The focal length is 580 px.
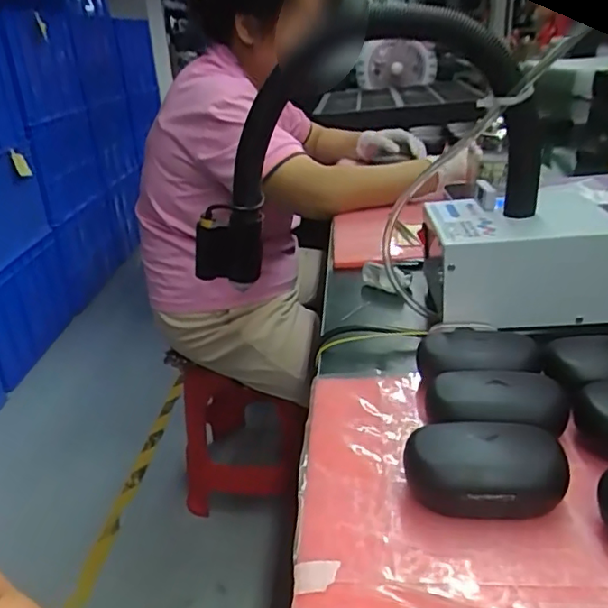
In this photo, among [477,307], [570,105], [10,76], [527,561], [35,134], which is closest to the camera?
[527,561]

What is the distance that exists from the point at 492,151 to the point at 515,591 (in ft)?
1.690

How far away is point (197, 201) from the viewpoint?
97.5 cm

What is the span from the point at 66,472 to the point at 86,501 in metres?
0.151

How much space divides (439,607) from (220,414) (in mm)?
1318

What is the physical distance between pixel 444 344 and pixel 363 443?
102 mm

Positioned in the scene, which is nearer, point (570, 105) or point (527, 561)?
point (527, 561)

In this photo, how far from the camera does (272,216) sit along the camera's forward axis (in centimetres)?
97.0

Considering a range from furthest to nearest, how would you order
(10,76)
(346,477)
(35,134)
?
(35,134) → (10,76) → (346,477)

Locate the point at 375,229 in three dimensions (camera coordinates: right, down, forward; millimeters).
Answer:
(98, -102, 806)

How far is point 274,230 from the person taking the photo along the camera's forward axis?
3.324 feet

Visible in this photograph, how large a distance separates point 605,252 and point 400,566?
0.314 metres

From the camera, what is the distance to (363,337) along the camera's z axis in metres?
0.527

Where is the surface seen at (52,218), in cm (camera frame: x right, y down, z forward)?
(-90.1, -30.6, 207.8)

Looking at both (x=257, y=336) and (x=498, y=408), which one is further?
(x=257, y=336)

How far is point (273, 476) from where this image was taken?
48.76 inches

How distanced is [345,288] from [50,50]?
2060 mm

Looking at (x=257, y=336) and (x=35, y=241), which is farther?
(x=35, y=241)

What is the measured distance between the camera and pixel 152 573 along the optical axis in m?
1.279

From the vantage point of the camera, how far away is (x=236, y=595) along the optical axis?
1.117 m

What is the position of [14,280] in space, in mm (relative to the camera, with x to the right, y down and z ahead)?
(-914, -76, 1825)

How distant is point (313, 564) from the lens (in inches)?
12.06

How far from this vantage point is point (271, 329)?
3.399 ft
